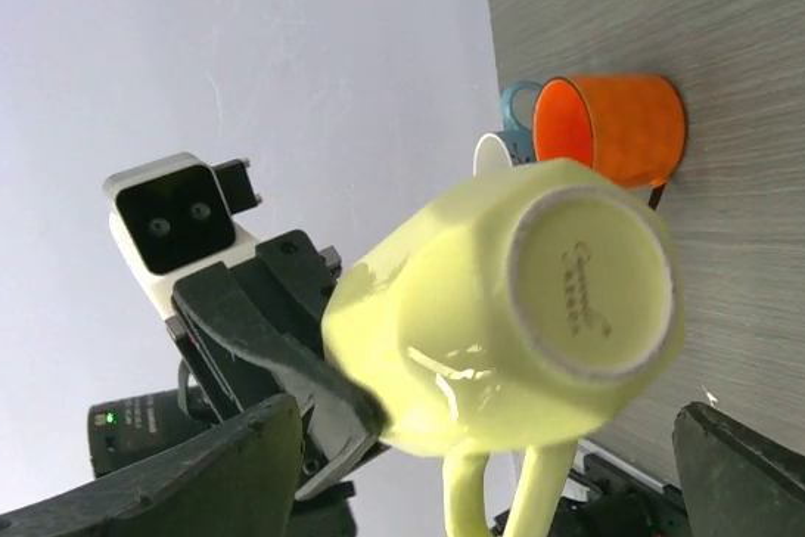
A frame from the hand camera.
Q1. For a time-of-flight sensor at the lens, would the orange mug near (609, 118) or the yellow mug near (504, 322) return its echo earlier? Answer the yellow mug near (504, 322) or the orange mug near (609, 118).
A1. the yellow mug

Q2. If someone said the orange mug near (609, 118) is nearer the camera than the yellow mug near (504, 322), would they be wrong or right?
A2. wrong

